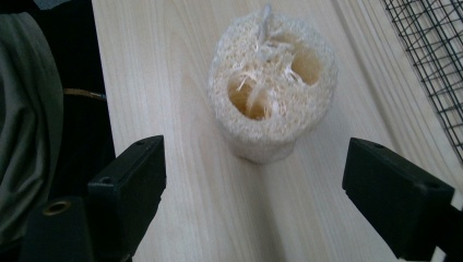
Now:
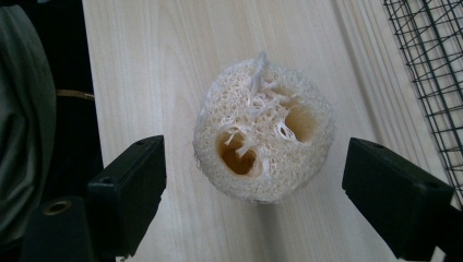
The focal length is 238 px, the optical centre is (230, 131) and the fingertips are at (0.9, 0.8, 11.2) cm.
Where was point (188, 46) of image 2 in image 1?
[192, 30]
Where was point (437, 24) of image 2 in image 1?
[431, 10]
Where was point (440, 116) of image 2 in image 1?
[439, 87]
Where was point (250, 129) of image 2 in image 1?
[260, 73]
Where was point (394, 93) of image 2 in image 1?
[390, 63]
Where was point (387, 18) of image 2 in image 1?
[383, 8]
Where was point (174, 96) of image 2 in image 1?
[181, 77]
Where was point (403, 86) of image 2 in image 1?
[398, 57]
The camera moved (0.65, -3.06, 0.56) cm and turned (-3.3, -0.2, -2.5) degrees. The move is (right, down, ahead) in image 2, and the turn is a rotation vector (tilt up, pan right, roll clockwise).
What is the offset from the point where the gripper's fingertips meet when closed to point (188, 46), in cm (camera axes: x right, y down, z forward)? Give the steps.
In image 1: (192, 30)
Lens distortion: small
Corrected for the turn = (192, 30) rotated by (3.3, 0.2, 2.5) degrees = (197, 12)
Disparity in y = 12 - 46 = -34 px
Pixels from centre = 12 - 131 = -119 px
Depth = (focal length * move down - pixels from centre * move ahead) / disparity = (238 * (-3.06) - (-119) * 0.56) / (-34) = (-728.28 - (-66.64)) / (-34) = -661.64 / (-34) = 19.5 cm
Right of the camera = (x - centre x) * depth / focal length = (188 - 230) * 19.5 / 238 = -3.4 cm
Down from the camera = (y - centre y) * depth / focal length = (46 - 131) * 19.5 / 238 = -7.0 cm
Offset = (right, down, depth) - fingertips = (-3.4, -7.0, 19.5) - (0.9, 0.8, 11.2) = (-4.3, -7.8, 8.3) cm
Would closing now pinch that exact spot? no
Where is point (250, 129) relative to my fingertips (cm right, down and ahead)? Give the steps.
In image 1: (260, 73)
Lens distortion: small
Corrected for the turn = (260, 73) rotated by (3.3, 0.2, 2.5) degrees = (264, 60)
Disparity in y = 60 - 129 = -69 px
Pixels from centre = 60 - 131 = -71 px
Depth = (focal length * move down - pixels from centre * move ahead) / disparity = (238 * (-3.06) - (-71) * 0.56) / (-69) = (-728.28 - (-39.76)) / (-69) = -688.52 / (-69) = 10.0 cm
Right of the camera = (x - centre x) * depth / focal length = (250 - 230) * 10.0 / 238 = 0.8 cm
Down from the camera = (y - centre y) * depth / focal length = (129 - 131) * 10.0 / 238 = -0.1 cm
Offset = (right, down, depth) - fingertips = (0.8, -0.1, 10.0) - (0.9, 0.8, 11.2) = (-0.1, -0.9, -1.2) cm
Would closing now pinch that exact spot? maybe
